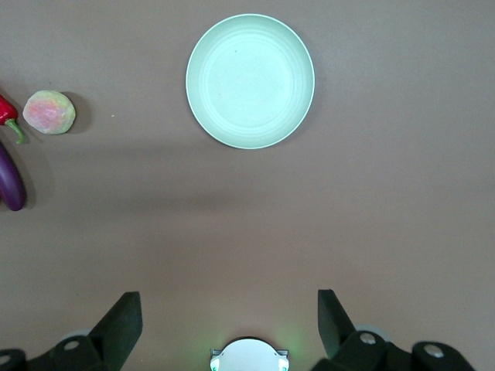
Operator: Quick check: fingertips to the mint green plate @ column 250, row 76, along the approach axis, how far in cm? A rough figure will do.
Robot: roughly 39 cm
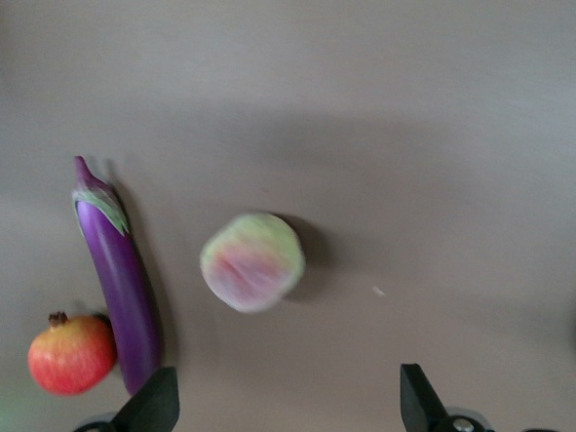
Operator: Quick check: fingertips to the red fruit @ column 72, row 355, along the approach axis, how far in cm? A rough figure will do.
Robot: roughly 19 cm
